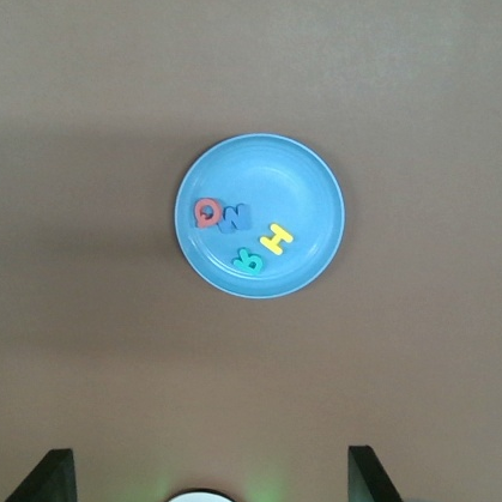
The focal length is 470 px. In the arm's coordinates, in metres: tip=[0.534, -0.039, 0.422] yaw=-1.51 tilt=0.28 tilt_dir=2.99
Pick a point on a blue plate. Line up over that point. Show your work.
Blue plate: at (260, 207)
Going straight down, the gripper lands at: (251, 201)
Gap right in the picture ≈ 0.012 m
Gap up in the picture ≈ -0.008 m
Picture right, in the arm's axes = (cos(yaw), sin(yaw)) = (cos(-1.51), sin(-1.51)) = (0.061, -0.998)
Picture up, in the arm's axes = (-sin(yaw), cos(yaw)) = (0.998, 0.061)
Move = gap right × picture right + gap up × picture up = 0.012 × (0.061, -0.998) + (-0.008) × (0.998, 0.061) = (-0.007, -0.012) m
Goal = tip + move = (0.534, -0.039) + (-0.007, -0.012) = (0.527, -0.051) m
Distance to move = √((-0.007)² + (-0.012)²) = 0.014 m
Lined up already (within 0.02 m)? 0.014 < 0.02, so yes
